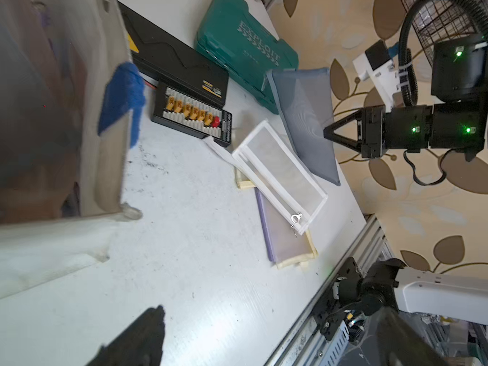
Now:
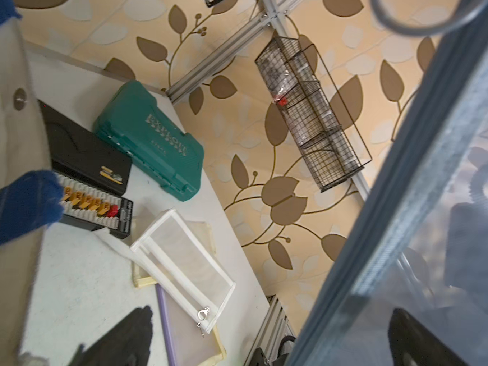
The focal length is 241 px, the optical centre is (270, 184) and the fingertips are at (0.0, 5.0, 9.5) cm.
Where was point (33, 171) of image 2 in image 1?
[120, 64]
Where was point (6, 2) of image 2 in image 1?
out of view
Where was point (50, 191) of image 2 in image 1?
[131, 80]
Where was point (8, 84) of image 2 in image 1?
out of view
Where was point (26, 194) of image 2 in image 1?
[118, 84]
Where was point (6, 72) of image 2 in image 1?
out of view
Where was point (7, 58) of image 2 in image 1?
out of view
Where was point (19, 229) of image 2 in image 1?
[116, 114]
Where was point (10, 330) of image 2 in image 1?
[115, 186]
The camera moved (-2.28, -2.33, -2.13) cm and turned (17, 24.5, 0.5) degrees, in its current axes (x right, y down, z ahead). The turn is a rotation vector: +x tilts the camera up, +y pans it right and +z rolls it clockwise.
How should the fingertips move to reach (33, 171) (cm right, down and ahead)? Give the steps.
Match in image 1: (120, 64)
Lens distortion: small
Without the rotation = (120, 64) rotated by (-17, -24.5, -0.5) degrees = (-53, 112)
Disparity in x = -53 - 33 = -86 px
Pixels from centre = -53 - 270 = -323 px
Depth = (focal length * move right - pixels from centre * move ahead) / disparity = (241 * (-2.28) - (-323) * (-2.13)) / (-86) = (-549.48 - 687.99) / (-86) = -1237.47 / (-86) = 14.4 cm
Right of the camera = (x - centre x) * depth / focal length = (33 - 270) * 14.4 / 241 = -14.2 cm
Down from the camera = (y - centre y) * depth / focal length = (171 - 184) * 14.4 / 241 = -0.8 cm
Offset = (right, down, depth) - fingertips = (-14.2, -0.8, 14.4) - (0.0, 5.0, 9.5) = (-14.2, -5.8, 4.9) cm
Would the fingertips close on that exact spot? no
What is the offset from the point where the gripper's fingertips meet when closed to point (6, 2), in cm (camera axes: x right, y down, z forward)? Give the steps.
Match in image 1: out of view, so can't triangulate
Estimated depth ≈ 16.6 cm
Right of the camera ≈ -18.2 cm
Down from the camera ≈ -11.8 cm
Offset = (right, down, depth) - fingertips = (-18.2, -11.8, 16.6) - (0.0, 5.0, 9.5) = (-18.2, -16.8, 7.1) cm
Would the fingertips close on that exact spot? no
